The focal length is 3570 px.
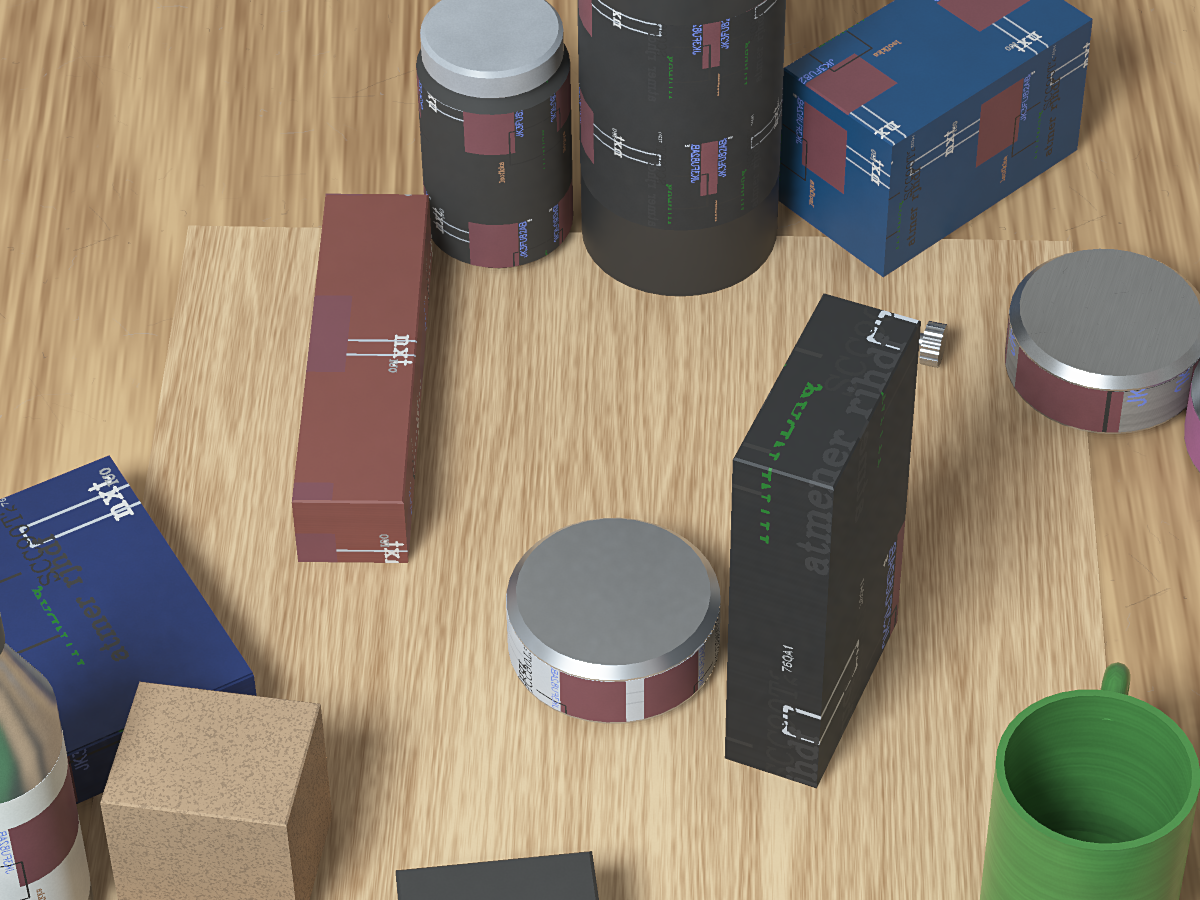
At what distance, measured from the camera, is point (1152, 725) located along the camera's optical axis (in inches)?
51.47

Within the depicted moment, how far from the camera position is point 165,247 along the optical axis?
5.259 ft

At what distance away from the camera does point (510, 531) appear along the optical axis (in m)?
1.481

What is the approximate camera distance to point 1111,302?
1521 mm

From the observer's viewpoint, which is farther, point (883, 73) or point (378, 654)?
point (883, 73)

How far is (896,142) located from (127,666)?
401 millimetres

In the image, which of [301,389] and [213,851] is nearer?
[213,851]

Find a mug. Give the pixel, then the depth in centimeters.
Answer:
(1093, 795), 135.1 centimeters

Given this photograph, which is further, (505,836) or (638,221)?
(638,221)

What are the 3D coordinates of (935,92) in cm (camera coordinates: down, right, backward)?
(-15.5, 14.5, -154.7)

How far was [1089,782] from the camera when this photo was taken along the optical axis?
1.346m

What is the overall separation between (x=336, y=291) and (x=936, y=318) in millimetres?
263

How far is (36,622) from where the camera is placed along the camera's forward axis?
4.623ft

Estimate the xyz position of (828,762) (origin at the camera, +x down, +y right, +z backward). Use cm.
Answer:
(12.2, 8.9, -139.4)

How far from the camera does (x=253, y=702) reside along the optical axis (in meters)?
1.330

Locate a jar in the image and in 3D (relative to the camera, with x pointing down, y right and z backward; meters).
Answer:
(496, 129), at (-0.136, -0.044, -1.521)

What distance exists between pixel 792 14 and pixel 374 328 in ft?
1.036

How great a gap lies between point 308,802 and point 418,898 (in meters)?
0.058

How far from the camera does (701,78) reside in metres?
1.484
